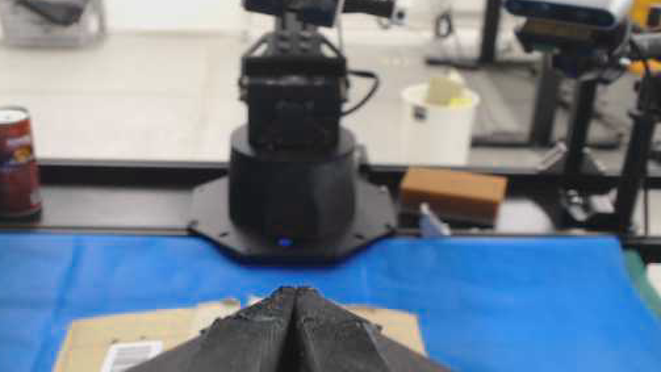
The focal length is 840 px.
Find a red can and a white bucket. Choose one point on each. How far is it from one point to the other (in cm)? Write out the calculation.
Red can: at (11, 162), depth ≈ 82.2 cm
White bucket: at (439, 122), depth ≈ 252.6 cm
Gap across the image ≈ 81.5 cm
Depth gap = 252.6 − 82.2 = 170.4 cm
Distance = √(gap across the image² + depth gap²) = √(81.5² + 170.4²) = 188.9 cm
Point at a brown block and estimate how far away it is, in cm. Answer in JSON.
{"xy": [454, 192], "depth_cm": 84.4}
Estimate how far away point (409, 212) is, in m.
0.847
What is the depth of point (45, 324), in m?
0.666
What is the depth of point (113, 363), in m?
0.447
